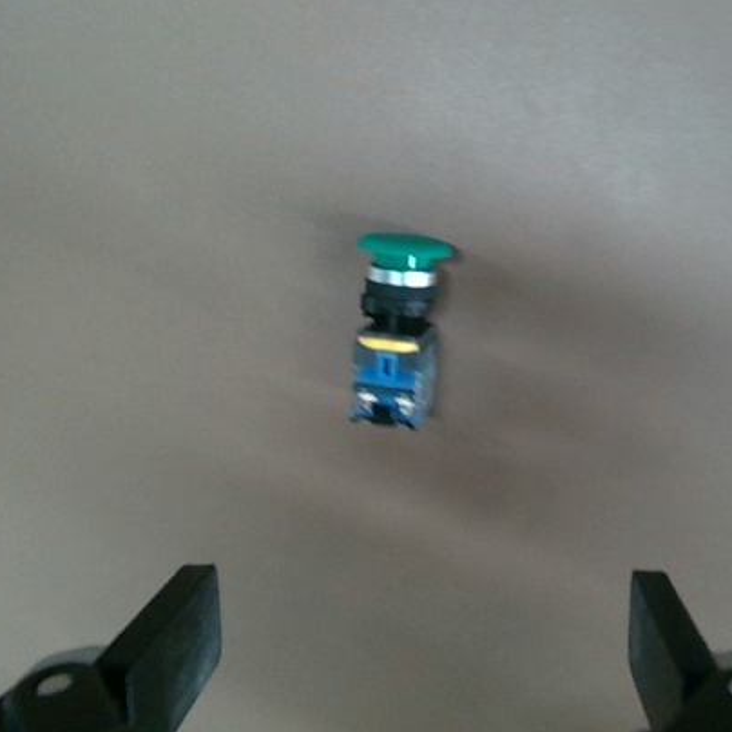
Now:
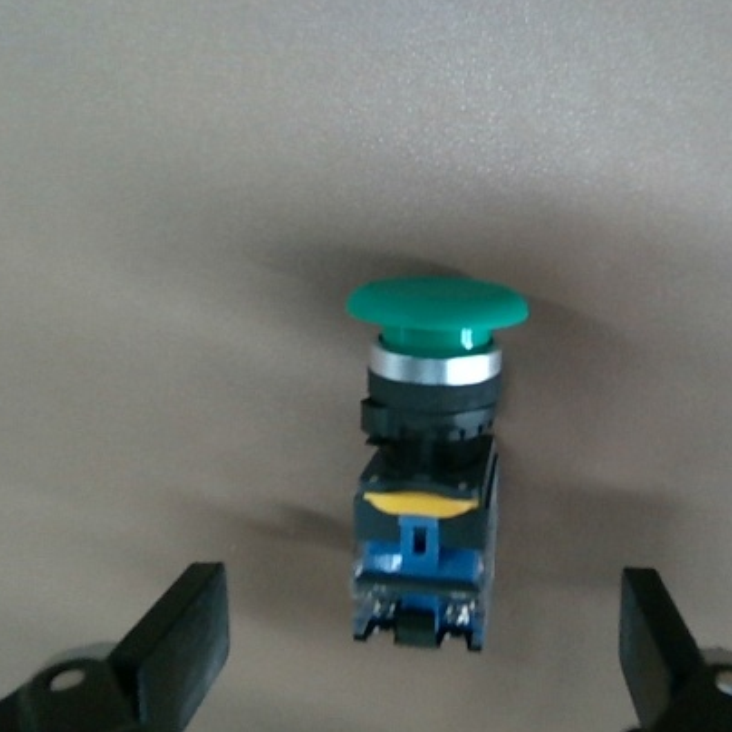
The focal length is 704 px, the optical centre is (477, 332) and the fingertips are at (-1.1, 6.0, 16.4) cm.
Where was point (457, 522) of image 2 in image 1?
[406, 357]
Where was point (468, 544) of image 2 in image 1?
[411, 368]
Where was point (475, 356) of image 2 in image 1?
[419, 272]
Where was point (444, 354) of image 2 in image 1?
[403, 269]
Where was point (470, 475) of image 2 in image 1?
[414, 335]
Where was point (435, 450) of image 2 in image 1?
[397, 321]
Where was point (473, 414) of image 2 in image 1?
[418, 303]
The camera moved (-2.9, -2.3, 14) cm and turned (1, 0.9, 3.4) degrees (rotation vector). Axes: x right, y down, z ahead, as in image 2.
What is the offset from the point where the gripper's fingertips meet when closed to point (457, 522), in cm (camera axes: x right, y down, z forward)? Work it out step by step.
Same point in image 1: (406, 357)
Lens distortion: small
With the camera's turn undone = (406, 357) rotated by (-1, -0.9, -3.4) degrees = (397, 374)
Parallax in y = 374 - 522 = -148 px
Pixels from centre = 374 - 332 = 42 px
Depth = (focal length * move down - pixels from centre * move ahead) / parallax = (704 * (-2.3) - 42 * 14) / (-148) = (-1619.2 - 588) / (-148) = -2207.2 / (-148) = 14.9 cm
Right of the camera = (x - centre x) * depth / focal length = (457 - 477) * 14.9 / 704 = -0.4 cm
Down from the camera = (y - centre y) * depth / focal length = (522 - 332) * 14.9 / 704 = 4.0 cm
Offset = (right, down, depth) - fingertips = (-0.4, 4.0, 14.9) - (-1.1, 6.0, 16.4) = (0.7, -2.0, -1.5) cm
Between the fingers? no
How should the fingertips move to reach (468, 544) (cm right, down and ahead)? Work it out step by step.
Same point in image 1: (411, 368)
Lens distortion: small
With the camera's turn undone = (411, 368) rotated by (-1, -0.9, -3.4) degrees = (402, 385)
Parallax in y = 385 - 544 = -159 px
Pixels from centre = 385 - 332 = 53 px
Depth = (focal length * move down - pixels from centre * move ahead) / parallax = (704 * (-2.3) - 53 * 14) / (-159) = (-1619.2 - 742) / (-159) = -2361.2 / (-159) = 14.9 cm
Right of the camera = (x - centre x) * depth / focal length = (468 - 477) * 14.9 / 704 = -0.2 cm
Down from the camera = (y - centre y) * depth / focal length = (544 - 332) * 14.9 / 704 = 4.5 cm
Offset = (right, down, depth) - fingertips = (-0.2, 4.5, 14.9) - (-1.1, 6.0, 16.4) = (0.9, -1.5, -1.5) cm
Between the fingers? maybe
